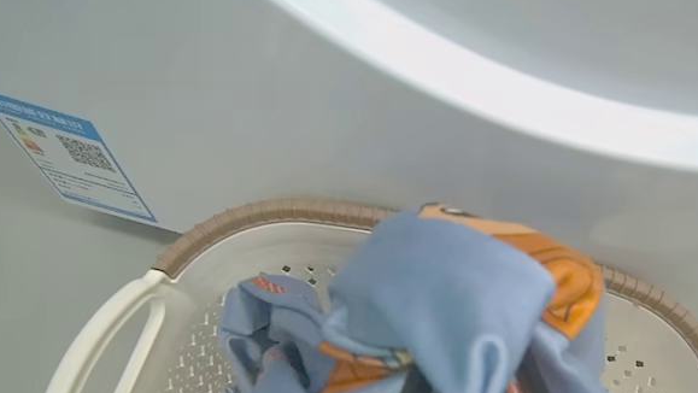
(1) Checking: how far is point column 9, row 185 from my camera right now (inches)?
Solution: Point column 9, row 185 sits about 17.7 in away.
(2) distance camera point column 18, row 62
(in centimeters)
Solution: 29.5 cm, roughly.
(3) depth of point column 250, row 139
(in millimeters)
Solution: Point column 250, row 139 sits about 284 mm away.
